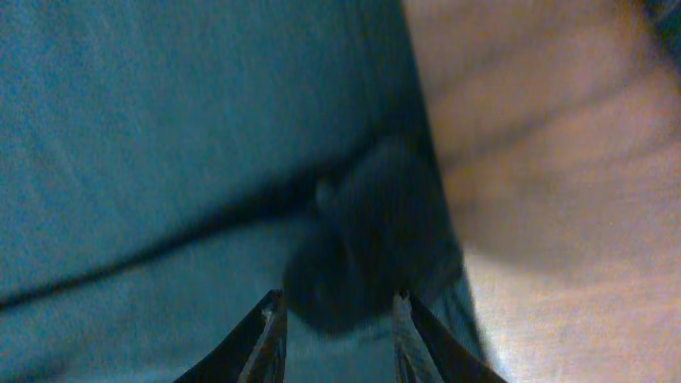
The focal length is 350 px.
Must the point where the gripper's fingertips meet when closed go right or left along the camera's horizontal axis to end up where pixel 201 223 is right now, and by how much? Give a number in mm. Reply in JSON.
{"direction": "left", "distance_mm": 57}

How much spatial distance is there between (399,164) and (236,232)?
7.2cm

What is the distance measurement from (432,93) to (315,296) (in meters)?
0.09

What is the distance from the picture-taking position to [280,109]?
0.13 metres

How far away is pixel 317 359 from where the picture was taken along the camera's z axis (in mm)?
141

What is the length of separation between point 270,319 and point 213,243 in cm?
8.1

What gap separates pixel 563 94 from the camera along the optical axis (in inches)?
4.25

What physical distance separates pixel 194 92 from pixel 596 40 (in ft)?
0.46

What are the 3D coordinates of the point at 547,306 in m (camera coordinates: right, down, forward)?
(0.072, 0.040, 0.117)

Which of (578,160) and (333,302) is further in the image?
(333,302)

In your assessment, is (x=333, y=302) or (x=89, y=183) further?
(x=89, y=183)

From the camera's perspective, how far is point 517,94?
4.37 inches

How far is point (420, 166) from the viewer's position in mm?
121

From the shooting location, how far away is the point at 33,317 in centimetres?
17.8

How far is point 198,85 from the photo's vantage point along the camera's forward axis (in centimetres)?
13.8

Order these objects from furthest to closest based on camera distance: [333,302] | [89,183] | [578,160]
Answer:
[89,183] > [333,302] > [578,160]

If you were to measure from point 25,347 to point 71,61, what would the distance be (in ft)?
0.50

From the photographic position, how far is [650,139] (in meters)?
0.10

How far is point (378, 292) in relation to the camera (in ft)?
0.43

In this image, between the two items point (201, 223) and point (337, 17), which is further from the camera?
point (201, 223)

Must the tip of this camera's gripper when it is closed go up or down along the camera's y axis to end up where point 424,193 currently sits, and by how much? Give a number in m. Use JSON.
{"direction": "up", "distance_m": 0.034}

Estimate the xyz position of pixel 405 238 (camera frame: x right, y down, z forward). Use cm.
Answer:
(2.5, 1.8, 12.5)

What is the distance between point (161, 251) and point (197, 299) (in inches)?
1.06

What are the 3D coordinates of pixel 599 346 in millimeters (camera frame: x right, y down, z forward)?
(88, 52, 115)

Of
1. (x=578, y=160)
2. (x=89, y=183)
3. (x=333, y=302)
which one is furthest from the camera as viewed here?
(x=89, y=183)

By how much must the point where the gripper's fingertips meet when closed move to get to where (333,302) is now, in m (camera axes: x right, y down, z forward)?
(-0.001, 0.009, 0.041)

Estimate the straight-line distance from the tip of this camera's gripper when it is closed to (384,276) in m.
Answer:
0.04
